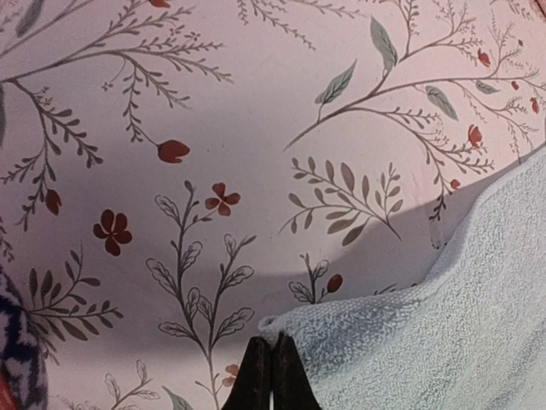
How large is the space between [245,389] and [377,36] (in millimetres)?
146

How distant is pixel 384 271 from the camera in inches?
4.56

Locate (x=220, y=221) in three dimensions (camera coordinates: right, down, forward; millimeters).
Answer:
(-18, 8, 107)

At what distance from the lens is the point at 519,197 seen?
4.90 inches

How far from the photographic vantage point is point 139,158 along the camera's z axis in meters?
0.103

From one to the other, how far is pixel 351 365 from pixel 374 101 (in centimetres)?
11.2

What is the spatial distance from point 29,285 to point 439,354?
0.200 meters

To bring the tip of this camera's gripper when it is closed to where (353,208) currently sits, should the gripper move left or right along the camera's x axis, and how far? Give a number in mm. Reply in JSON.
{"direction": "right", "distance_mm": 33}

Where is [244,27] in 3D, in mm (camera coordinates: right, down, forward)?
(-11, -72, 107)

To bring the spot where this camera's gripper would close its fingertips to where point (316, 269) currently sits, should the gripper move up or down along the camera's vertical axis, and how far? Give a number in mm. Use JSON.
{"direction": "up", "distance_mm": 25}

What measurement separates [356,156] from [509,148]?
0.104 m

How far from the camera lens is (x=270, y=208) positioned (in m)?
0.109

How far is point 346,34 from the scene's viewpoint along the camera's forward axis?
0.113m

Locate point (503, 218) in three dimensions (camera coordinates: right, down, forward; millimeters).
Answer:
(126, 9, 122)

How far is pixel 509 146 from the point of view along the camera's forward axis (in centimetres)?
12.6

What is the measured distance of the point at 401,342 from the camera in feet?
0.365

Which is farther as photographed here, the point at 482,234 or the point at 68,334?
the point at 482,234

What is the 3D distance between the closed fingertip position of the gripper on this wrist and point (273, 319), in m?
0.011

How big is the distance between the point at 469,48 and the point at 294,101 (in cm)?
11.4

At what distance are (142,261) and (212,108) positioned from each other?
65mm

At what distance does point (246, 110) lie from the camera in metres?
0.108

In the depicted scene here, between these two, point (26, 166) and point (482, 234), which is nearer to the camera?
point (26, 166)

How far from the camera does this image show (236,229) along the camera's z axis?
10.8 centimetres

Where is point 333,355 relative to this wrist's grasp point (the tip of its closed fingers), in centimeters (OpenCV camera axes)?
(2.4, 0.9, 0.8)
